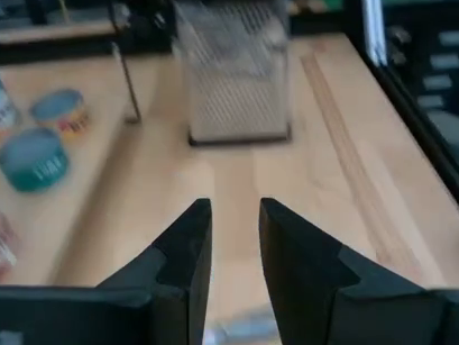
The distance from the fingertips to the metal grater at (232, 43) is 29.4 cm.
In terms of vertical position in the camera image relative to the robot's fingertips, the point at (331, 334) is further down.
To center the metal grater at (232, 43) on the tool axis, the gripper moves 2.2 cm to the right and 3.0 cm up.
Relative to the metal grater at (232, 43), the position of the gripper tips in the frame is lower.
